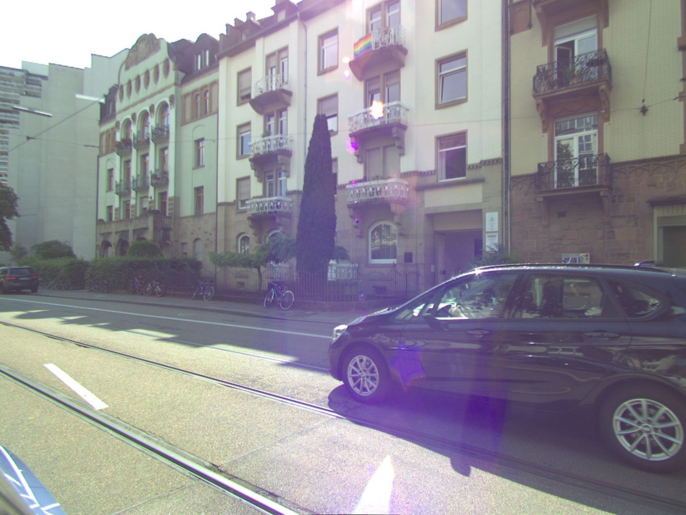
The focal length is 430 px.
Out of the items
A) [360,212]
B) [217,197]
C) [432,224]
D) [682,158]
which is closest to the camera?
[682,158]

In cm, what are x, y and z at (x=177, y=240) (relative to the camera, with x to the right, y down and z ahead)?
(-1249, -123, 3276)

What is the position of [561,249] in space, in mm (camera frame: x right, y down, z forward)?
(8223, -274, 15841)

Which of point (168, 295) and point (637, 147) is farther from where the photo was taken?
point (168, 295)

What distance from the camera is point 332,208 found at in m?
16.9

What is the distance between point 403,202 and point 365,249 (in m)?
3.15

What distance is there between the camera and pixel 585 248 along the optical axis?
15.3 m

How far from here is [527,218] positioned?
16.7 m

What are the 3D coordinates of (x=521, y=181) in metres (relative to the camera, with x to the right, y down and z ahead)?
(7.10, -2.93, 16.82)

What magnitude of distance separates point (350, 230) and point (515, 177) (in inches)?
335

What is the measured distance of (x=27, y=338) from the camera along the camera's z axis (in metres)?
9.49

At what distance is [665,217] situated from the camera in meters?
13.8

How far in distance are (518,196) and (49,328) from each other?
52.9 ft

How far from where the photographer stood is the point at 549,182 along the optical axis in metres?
16.1

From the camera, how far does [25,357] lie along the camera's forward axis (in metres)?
7.34

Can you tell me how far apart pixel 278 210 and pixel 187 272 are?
6765mm

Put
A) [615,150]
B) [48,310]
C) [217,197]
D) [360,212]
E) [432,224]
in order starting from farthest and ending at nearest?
[217,197] > [360,212] > [432,224] > [48,310] > [615,150]

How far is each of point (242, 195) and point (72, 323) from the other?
17.4 m

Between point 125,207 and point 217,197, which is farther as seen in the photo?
point 125,207

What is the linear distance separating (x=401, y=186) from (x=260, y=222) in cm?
1019

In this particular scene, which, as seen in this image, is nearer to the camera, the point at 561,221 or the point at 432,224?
the point at 561,221

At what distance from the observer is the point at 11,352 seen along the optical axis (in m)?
7.80

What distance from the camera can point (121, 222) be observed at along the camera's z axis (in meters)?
34.4
